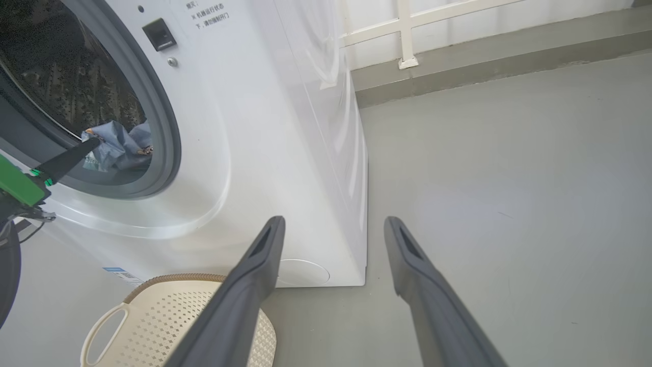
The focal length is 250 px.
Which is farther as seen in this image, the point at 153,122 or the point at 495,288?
the point at 495,288

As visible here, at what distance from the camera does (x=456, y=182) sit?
0.536m

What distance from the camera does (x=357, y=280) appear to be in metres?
0.394

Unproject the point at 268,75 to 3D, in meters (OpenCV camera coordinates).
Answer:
(-0.046, -0.085, 0.193)

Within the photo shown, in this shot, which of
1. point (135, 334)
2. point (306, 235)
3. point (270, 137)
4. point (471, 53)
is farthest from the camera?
point (471, 53)

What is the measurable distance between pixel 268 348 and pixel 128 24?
424 mm

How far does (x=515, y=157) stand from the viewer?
536mm

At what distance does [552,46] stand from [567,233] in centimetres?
65.1

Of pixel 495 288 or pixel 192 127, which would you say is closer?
pixel 192 127

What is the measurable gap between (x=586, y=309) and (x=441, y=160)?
14.64 inches

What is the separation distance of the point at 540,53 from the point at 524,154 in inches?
17.02

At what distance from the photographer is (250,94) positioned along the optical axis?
0.676 feet

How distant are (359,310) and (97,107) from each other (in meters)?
0.625

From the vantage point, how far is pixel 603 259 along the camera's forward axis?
340 millimetres

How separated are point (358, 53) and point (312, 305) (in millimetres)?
821

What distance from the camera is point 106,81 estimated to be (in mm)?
491

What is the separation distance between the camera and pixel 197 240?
0.375 meters

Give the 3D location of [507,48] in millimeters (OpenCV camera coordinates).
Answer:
(575, -431, 769)

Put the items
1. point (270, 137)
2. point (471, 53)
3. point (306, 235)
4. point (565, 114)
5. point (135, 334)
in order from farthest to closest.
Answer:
1. point (471, 53)
2. point (565, 114)
3. point (135, 334)
4. point (306, 235)
5. point (270, 137)

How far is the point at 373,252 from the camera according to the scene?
0.472m

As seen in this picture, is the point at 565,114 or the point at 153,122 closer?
the point at 153,122

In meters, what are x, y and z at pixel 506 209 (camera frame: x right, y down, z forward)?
(0.332, 0.047, 0.452)

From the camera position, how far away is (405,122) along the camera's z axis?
2.499ft
